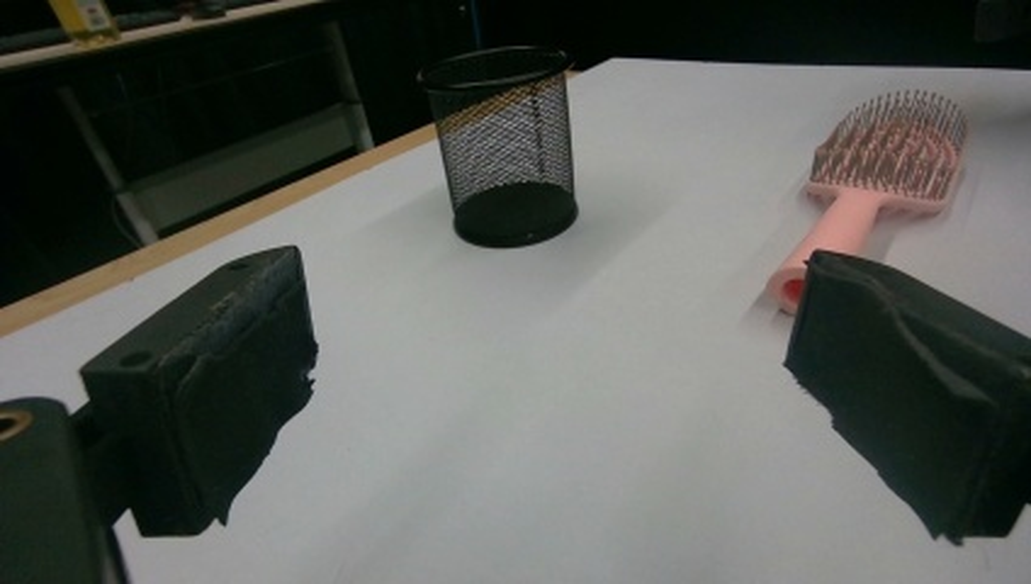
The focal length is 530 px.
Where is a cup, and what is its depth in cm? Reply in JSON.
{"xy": [494, 88], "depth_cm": 26.9}
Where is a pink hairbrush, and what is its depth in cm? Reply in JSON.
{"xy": [886, 161], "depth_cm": 30.5}
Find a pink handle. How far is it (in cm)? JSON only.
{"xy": [840, 232], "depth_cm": 25.8}
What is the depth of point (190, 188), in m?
1.55
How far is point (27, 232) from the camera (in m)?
1.28
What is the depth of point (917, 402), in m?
0.07
